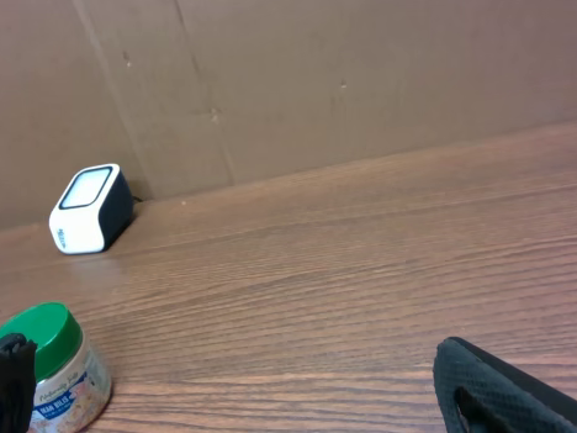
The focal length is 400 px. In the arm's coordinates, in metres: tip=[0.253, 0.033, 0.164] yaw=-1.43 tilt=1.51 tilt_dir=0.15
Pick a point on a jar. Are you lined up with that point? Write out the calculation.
Jar: at (70, 371)
Spot straight below the gripper: below the image
Error right in the image ~ -0.165 m
Error up in the image ~ 0.130 m
Image right, in the arm's axes = (cos(yaw), sin(yaw)) = (cos(-1.43), sin(-1.43)) = (0.140, -0.990)
Image up, in the arm's axes = (-sin(yaw), cos(yaw)) = (0.990, 0.140)
Move = error right * image right + error up * image up = -0.165 * (0.140, -0.990) + 0.130 * (0.990, 0.140) = (0.106, 0.182) m
Goal = tip + move = (0.253, 0.033) + (0.106, 0.182) = (0.359, 0.215) m
Distance to move = sqrt(0.106**2 + 0.182**2) = 0.211 m
Lined up (within 0.02 m)? 0.211 >= 0.02, so no
